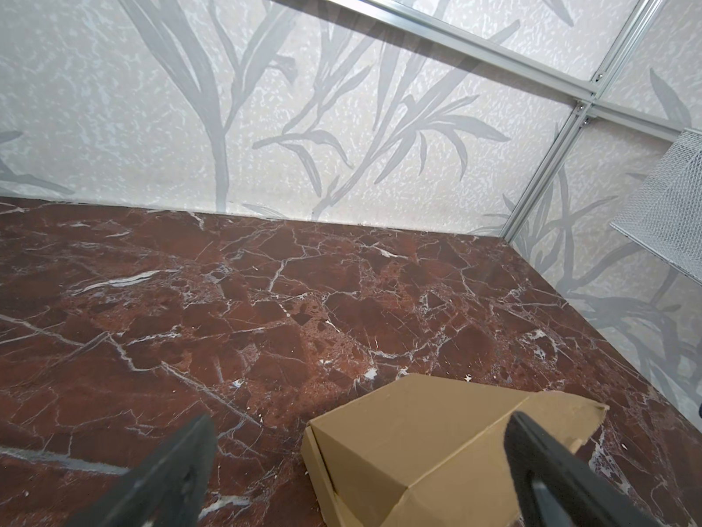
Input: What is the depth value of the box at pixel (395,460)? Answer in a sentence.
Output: It's roughly 19.7 cm from the lens.
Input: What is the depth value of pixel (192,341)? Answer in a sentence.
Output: It's roughly 38.6 cm from the lens.
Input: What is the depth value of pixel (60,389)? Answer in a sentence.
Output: It's roughly 31.3 cm from the lens.
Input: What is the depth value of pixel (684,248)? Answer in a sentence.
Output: It's roughly 47.2 cm from the lens.
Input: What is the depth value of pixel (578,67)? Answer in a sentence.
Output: It's roughly 65.7 cm from the lens.
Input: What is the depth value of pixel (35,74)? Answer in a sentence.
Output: It's roughly 45.1 cm from the lens.
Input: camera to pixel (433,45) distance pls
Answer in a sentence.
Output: It's about 56.5 cm away.
